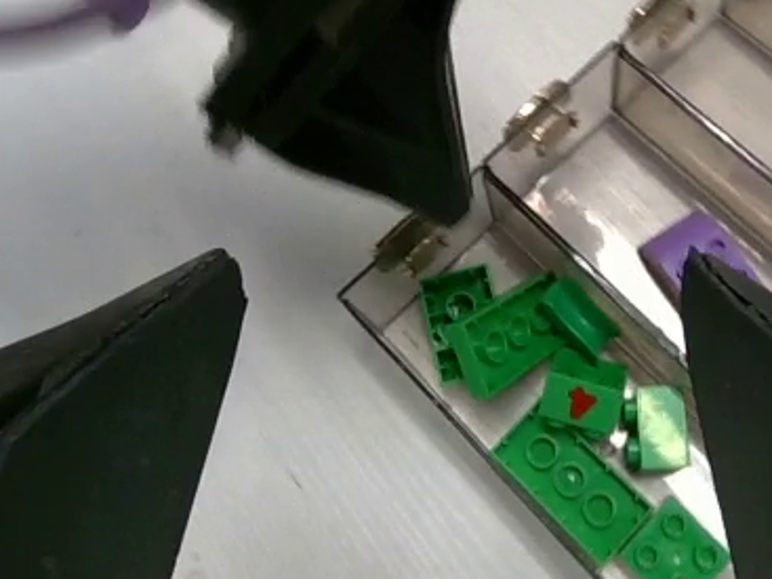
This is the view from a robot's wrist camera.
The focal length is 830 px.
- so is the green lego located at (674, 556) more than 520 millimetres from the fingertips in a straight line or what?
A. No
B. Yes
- A
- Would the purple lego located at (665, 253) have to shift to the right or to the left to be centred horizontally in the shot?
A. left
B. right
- A
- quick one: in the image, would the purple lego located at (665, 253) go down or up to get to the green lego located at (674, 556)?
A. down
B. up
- A
